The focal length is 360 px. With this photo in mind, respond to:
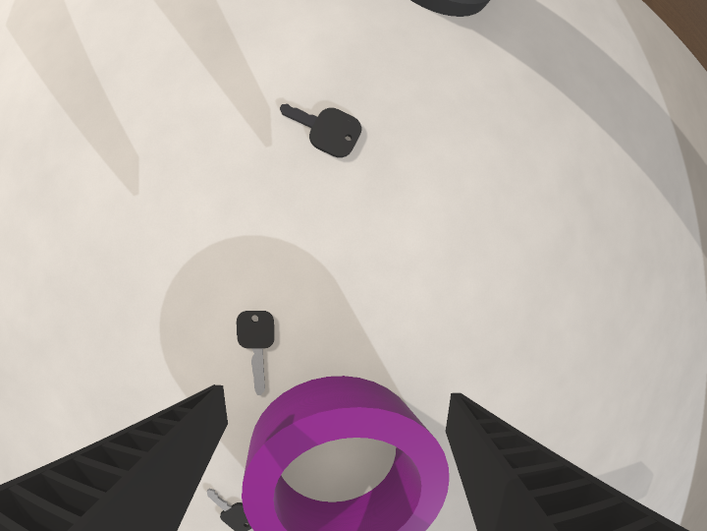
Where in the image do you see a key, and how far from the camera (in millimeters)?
[256,341], 189 millimeters

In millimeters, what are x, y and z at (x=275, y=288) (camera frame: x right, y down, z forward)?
(-43, 13, 194)

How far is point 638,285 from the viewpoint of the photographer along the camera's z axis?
246 millimetres

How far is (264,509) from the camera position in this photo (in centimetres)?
14.5

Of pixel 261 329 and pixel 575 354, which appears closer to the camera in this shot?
pixel 261 329

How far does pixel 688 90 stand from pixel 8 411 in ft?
2.536

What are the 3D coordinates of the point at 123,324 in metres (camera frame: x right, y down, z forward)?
(-0.135, 0.035, 0.178)

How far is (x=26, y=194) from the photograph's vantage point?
16.3 cm

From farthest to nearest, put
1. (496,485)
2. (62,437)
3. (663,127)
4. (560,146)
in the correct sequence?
(663,127), (560,146), (62,437), (496,485)

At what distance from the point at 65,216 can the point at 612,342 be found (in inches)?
16.22

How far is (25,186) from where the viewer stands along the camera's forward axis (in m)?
0.163

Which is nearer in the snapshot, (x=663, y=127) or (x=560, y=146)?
(x=560, y=146)

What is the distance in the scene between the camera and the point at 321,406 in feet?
0.514

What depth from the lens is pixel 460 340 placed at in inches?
8.40

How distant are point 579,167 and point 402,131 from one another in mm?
148

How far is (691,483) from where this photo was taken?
294 millimetres

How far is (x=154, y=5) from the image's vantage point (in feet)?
0.577

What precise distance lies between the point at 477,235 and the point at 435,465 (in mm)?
138
